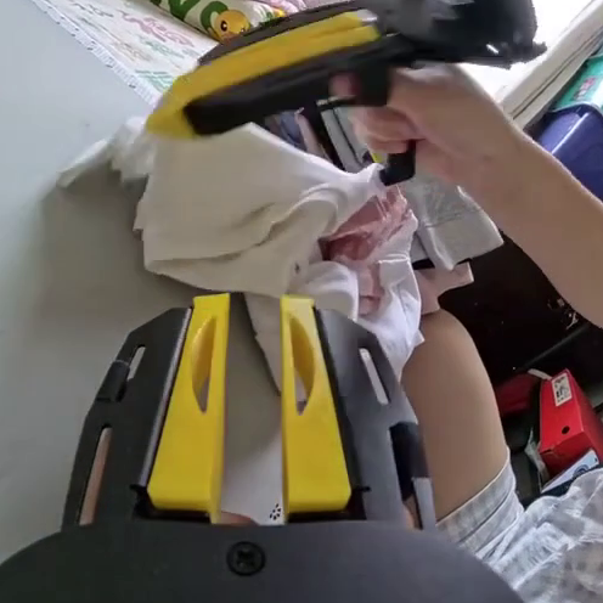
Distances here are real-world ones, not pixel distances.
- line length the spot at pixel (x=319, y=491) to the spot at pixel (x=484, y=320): 138 cm
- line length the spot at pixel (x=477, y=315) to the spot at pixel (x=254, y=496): 128 cm
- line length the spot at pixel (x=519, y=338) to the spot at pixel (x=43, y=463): 147 cm
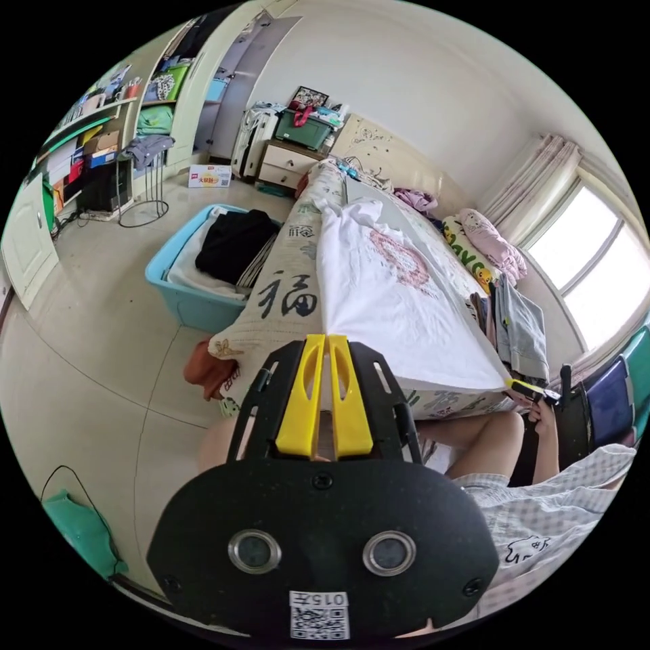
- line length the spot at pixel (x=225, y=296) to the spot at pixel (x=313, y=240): 30 cm
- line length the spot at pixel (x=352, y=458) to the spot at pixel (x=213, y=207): 100 cm
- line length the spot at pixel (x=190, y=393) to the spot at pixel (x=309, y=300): 53 cm
